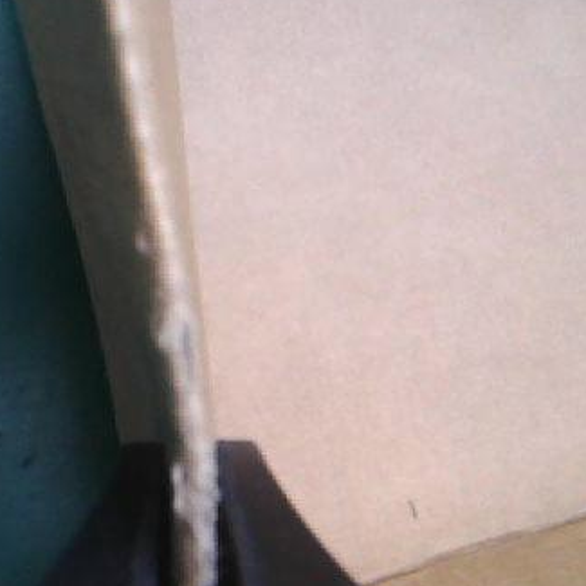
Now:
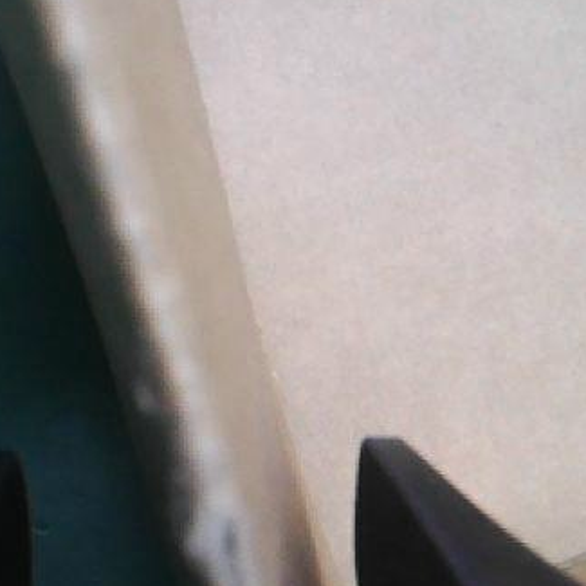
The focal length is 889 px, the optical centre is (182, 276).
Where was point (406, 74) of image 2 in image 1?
[354, 116]
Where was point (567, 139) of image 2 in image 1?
[484, 182]
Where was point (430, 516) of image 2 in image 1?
on the gripper
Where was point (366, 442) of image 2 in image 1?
on the gripper
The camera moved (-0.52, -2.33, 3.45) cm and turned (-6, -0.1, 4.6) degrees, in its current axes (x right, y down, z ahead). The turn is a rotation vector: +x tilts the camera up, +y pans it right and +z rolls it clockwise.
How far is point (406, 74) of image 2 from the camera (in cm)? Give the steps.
In image 1: (354, 116)
Lens distortion: small
With the camera's turn undone = (354, 116) rotated by (6, 0.1, -4.6) degrees = (343, 4)
Shift in y = 4 - 74 = -70 px
Pixels from centre = 4 - 276 = -272 px
Depth = (focal length * move down - pixels from centre * move ahead) / shift = (889 * (-2.33) - (-272) * 3.45) / (-70) = (-2071.37 - (-938.4)) / (-70) = -1132.97 / (-70) = 16.2 cm
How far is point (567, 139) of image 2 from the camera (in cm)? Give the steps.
In image 1: (484, 182)
Lens distortion: small
With the camera's turn undone = (484, 182) rotated by (6, 0.1, -4.6) degrees = (479, 62)
Shift in x = 479 - 567 = -88 px
Pixels from centre = 479 - 182 = 297 px
Depth = (focal length * move right - pixels from centre * move ahead) / shift = (889 * (-0.52) - 297 * 3.45) / (-88) = (-462.28 - 1024.65) / (-88) = -1486.93 / (-88) = 16.9 cm
